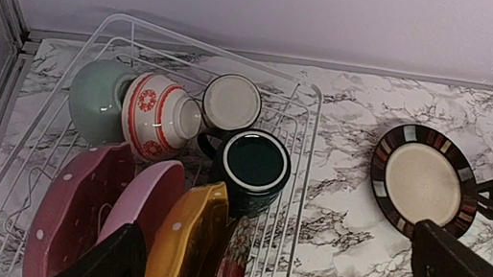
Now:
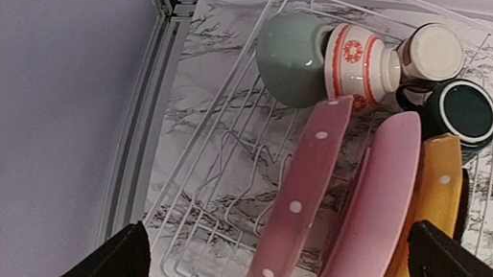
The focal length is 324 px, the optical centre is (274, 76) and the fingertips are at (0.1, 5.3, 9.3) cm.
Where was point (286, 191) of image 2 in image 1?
[36, 221]
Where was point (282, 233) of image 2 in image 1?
[32, 254]
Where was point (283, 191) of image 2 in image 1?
[35, 221]
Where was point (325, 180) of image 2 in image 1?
[61, 216]
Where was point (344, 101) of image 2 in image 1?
[102, 148]
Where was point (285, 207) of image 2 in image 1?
[33, 234]
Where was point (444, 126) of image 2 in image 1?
[225, 174]
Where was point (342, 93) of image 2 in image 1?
[137, 138]
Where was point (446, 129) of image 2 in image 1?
[224, 178]
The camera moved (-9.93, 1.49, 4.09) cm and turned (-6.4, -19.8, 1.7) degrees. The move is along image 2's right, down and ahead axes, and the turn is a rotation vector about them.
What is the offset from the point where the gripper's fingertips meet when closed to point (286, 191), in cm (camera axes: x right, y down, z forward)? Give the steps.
Same point in image 1: (36, 221)
Lens distortion: too large to triangulate
Depth ≈ 17.8 cm
Right of the camera ≈ 0.7 cm
Down from the camera ≈ 6.6 cm
From the fingertips = (right, down, depth) - fingertips = (0.7, 6.6, 17.8) - (0.1, 5.3, 9.3) = (0.6, 1.3, 8.5) cm
Between the fingers? no
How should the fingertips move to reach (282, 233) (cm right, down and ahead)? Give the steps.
Same point in image 1: (32, 254)
Lens distortion: too large to triangulate
Depth ≈ 16.8 cm
Right of the camera ≈ 0.5 cm
Down from the camera ≈ 8.8 cm
From the fingertips = (right, down, depth) - fingertips = (0.5, 8.8, 16.8) - (0.1, 5.3, 9.3) = (0.4, 3.5, 7.5) cm
Between the fingers? no
